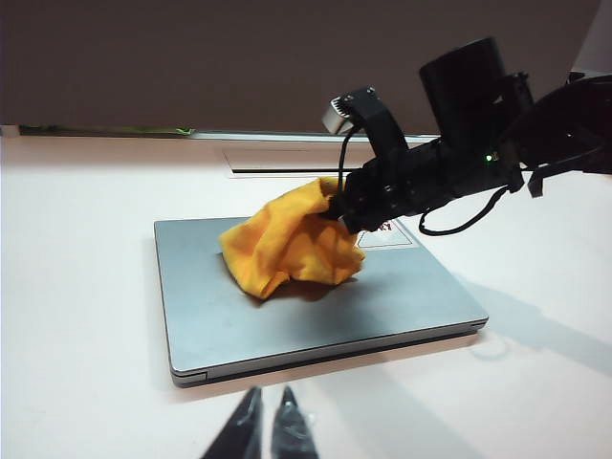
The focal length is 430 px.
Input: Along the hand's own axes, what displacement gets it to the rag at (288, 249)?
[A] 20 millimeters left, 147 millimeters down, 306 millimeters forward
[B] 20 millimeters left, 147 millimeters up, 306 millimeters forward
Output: A
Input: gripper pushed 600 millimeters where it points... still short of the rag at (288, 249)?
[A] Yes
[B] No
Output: B
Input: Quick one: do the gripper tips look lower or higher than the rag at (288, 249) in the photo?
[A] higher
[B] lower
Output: B
